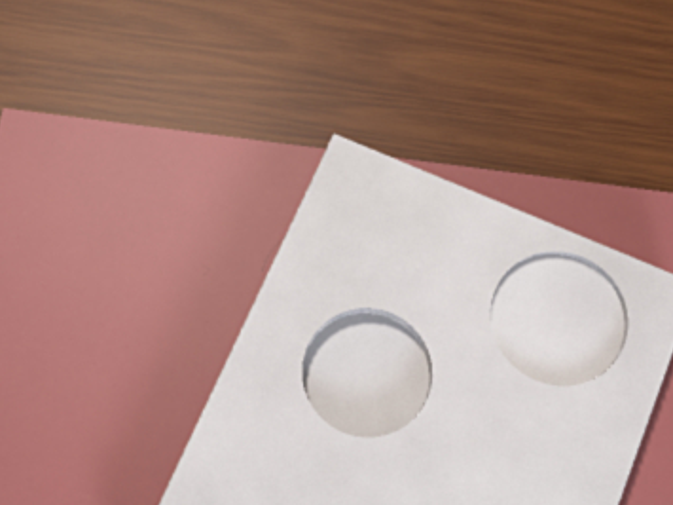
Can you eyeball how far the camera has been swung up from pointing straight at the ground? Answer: About 17 degrees
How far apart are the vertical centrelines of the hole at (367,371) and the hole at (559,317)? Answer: About 2.8 inches
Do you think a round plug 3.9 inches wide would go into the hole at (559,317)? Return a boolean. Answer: False
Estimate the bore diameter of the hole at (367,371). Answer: About 1.8 inches
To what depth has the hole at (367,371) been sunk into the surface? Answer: About 0.3 inches
